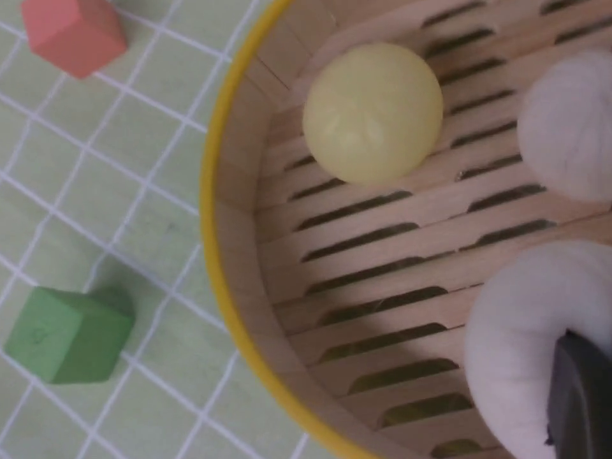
Q: Does the width of the yellow bun exceed 0.1 metres? Answer yes or no.
A: no
Q: Estimate the distance from the camera to the yellow bun. No need to be exact.
A: 0.21 metres
